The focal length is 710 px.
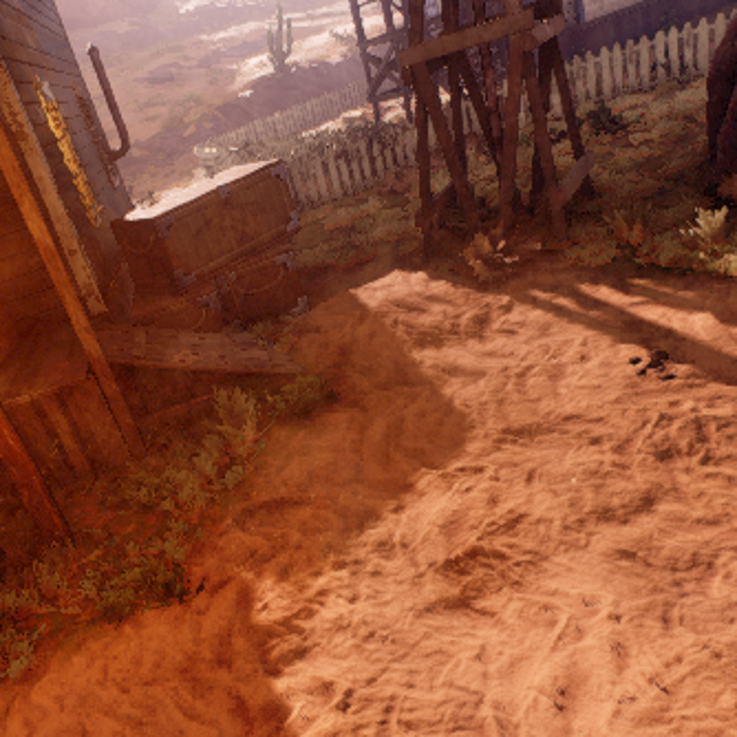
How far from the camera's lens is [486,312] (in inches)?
291

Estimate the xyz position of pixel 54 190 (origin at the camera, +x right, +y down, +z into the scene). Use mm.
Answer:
(-3195, -1785, 6933)

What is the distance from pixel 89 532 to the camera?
5.19 meters

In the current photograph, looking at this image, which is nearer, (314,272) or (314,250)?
(314,272)

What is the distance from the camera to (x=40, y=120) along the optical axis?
7556 millimetres

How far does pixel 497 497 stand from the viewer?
15.3ft

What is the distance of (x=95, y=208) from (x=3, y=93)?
2.65 m

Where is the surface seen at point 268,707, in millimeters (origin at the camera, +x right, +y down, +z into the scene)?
(-521, 1742, 3437)

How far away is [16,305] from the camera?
283 inches

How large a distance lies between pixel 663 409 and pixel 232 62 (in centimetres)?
4111

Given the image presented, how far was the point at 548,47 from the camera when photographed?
9104mm

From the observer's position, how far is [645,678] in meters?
3.22

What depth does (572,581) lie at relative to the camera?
3.88 metres

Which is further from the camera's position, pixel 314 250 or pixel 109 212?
pixel 314 250

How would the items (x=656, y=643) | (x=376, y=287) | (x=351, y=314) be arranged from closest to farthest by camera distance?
(x=656, y=643) < (x=351, y=314) < (x=376, y=287)

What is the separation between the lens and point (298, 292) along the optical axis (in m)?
8.83

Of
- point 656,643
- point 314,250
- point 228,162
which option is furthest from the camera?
point 228,162

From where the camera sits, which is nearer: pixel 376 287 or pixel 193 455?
pixel 193 455

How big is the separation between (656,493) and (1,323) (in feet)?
19.7

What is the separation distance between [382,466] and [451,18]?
6396 millimetres

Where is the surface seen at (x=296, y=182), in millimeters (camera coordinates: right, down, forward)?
(-1493, -3567, 14077)

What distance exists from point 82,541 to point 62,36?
10.9m

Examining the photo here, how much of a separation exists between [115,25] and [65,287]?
170ft
